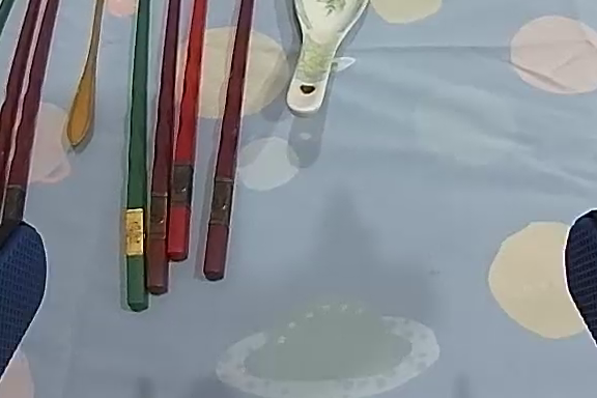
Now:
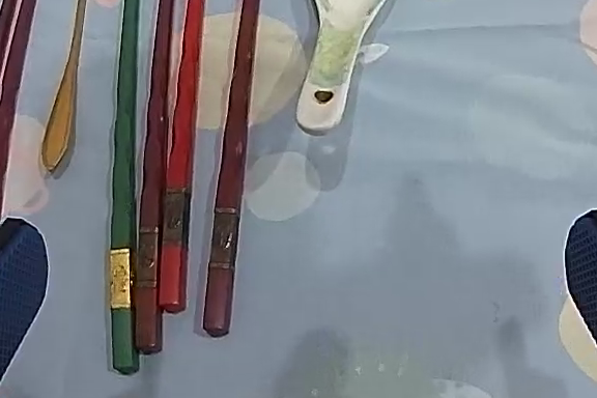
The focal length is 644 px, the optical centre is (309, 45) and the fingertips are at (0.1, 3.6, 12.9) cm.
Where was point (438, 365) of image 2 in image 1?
[391, 306]
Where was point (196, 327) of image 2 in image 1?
[197, 272]
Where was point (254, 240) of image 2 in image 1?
[245, 205]
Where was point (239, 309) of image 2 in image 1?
[232, 258]
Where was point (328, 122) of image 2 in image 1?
[311, 107]
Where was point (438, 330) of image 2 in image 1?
[391, 278]
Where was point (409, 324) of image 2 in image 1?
[368, 273]
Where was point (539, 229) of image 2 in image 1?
[472, 205]
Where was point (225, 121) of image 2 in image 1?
[222, 112]
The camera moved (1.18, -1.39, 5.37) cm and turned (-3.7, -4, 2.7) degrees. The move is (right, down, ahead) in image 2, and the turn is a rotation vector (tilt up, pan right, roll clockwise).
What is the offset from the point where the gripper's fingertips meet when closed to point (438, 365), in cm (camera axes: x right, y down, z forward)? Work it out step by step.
Same point in image 1: (391, 306)
Lens distortion: too large to triangulate
Depth by eye ≈ 16.4 cm
Right of the camera ≈ 3.7 cm
Down from the camera ≈ 9.1 cm
Offset = (right, down, depth) − fingertips = (3.7, 9.1, 16.4) − (0.1, 3.6, 12.9) = (3.6, 5.5, 3.5) cm
If I closed now, would that point be between the fingertips? no
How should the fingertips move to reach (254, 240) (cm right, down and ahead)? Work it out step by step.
Same point in image 1: (245, 205)
Lens distortion: small
Corrected for the turn = (245, 205) rotated by (3.7, 4, -2.7) degrees = (297, 163)
Parallax in y = 163 − 240 = -77 px
Pixels from centre = 163 − 45 = 118 px
Depth = (focal length × move down − pixels from centre × move ahead) / parallax = (644 × (-1.39) − 118 × 5.37) / (-77) = (-895.16 − 633.66) / (-77) = -1528.82 / (-77) = 19.9 cm
Right of the camera ≈ -1.8 cm
Down from the camera ≈ 6.3 cm
Offset = (right, down, depth) − fingertips = (-1.8, 6.3, 19.9) − (0.1, 3.6, 12.9) = (-1.9, 2.7, 7.0) cm
If I closed now, would that point be between the fingertips? no
